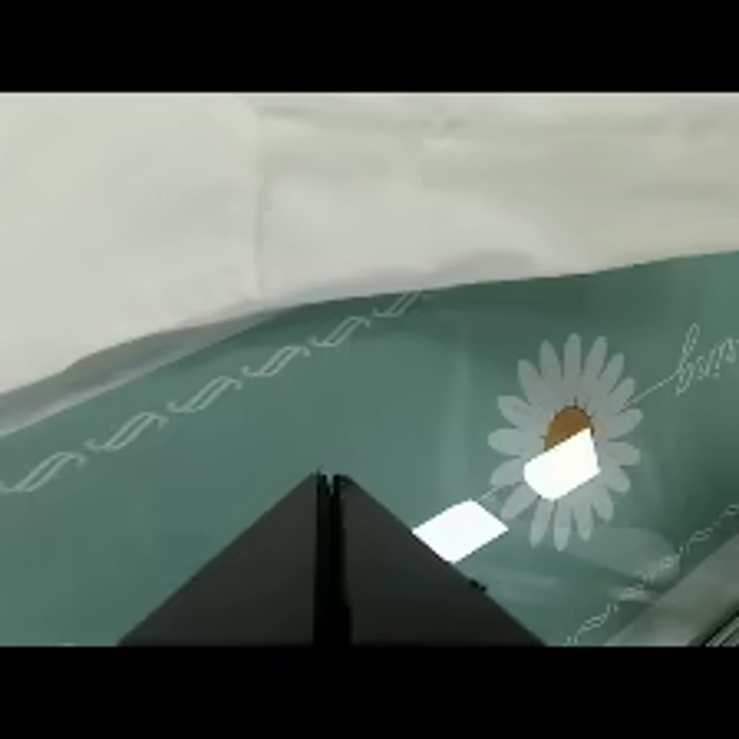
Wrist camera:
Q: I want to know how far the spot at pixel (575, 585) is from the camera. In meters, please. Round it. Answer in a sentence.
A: In this image, the depth of the spot at pixel (575, 585) is roughly 0.46 meters.
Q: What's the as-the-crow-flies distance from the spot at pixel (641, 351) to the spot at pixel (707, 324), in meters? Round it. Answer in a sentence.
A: The segment joining the spot at pixel (641, 351) and the spot at pixel (707, 324) has a length of 0.06 meters.
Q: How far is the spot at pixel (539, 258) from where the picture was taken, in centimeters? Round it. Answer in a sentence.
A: In camera coordinates, the spot at pixel (539, 258) has a depth of 42 centimeters.
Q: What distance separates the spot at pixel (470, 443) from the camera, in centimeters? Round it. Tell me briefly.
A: The depth of the spot at pixel (470, 443) is 41 centimeters.
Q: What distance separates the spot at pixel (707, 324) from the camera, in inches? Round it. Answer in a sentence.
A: From where the picture was taken, the spot at pixel (707, 324) is about 20 inches away.
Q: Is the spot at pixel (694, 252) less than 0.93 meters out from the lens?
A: Yep
